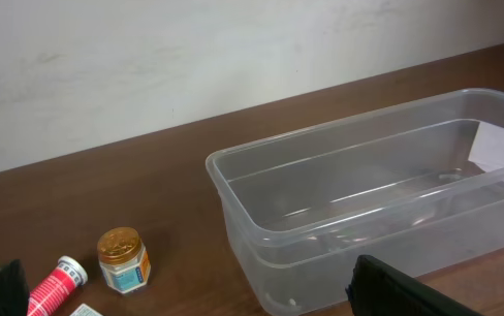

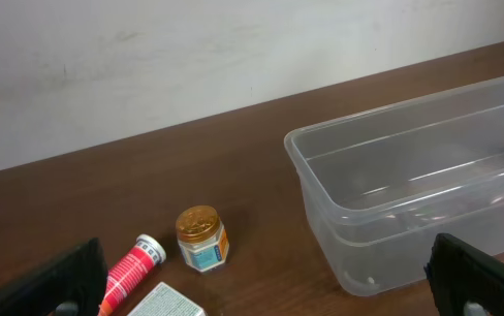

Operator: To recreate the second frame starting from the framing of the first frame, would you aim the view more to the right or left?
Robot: left
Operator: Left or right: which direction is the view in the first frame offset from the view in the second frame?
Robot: right
